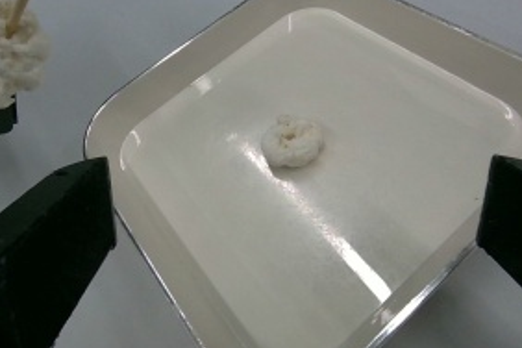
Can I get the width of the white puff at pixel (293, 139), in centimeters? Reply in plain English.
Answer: A grasp on the white puff at pixel (293, 139) requires a jaw opening of about 2.4 cm.
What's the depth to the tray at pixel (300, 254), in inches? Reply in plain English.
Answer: Seen from the camera, the tray at pixel (300, 254) lies at a depth of 5.6 in.
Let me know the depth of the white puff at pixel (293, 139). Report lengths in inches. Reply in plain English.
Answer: The z-distance from the camera to the white puff at pixel (293, 139) is 6.2 in.
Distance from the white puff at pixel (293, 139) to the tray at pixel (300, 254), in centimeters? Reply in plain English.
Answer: Taking depth into account, the tray at pixel (300, 254) and the white puff at pixel (293, 139) are 4.3 cm apart.
